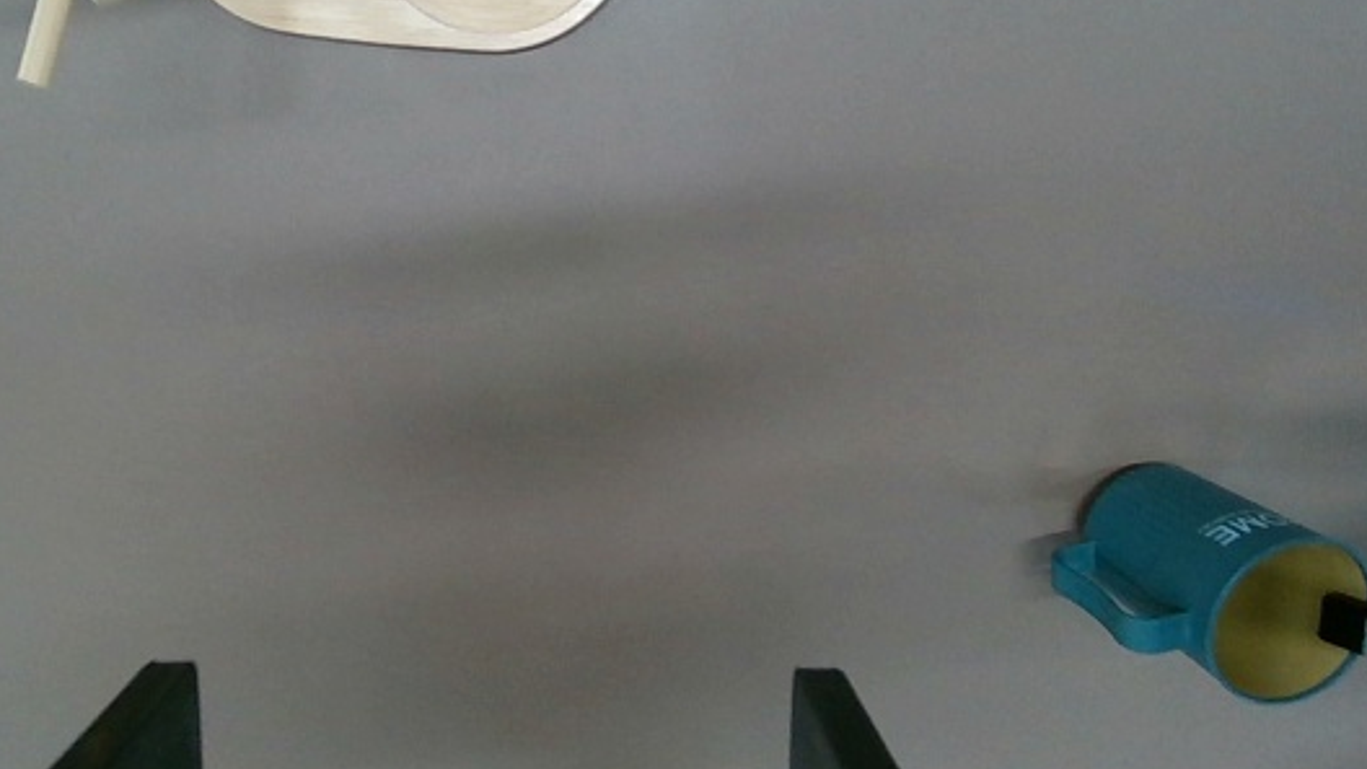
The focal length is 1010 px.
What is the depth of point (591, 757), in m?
0.563
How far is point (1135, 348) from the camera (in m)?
0.505
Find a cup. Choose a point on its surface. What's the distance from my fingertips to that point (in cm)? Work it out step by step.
Where the fingertips would meet: at (499, 685), depth ≈ 16.4 cm
Cup: at (1200, 565), depth ≈ 44.1 cm
Ahead = object depth - fingertip depth = 44.1 - 16.4 = 27.7 cm
Right of the fingertips ≈ 29.3 cm
Down from the fingertips ≈ 5.3 cm
Distance = sqrt(ahead^2 + right^2 + down^2) = sqrt(27.7^2 + 29.3^2 + 5.3^2) = 40.7 cm
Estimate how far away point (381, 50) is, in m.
0.469
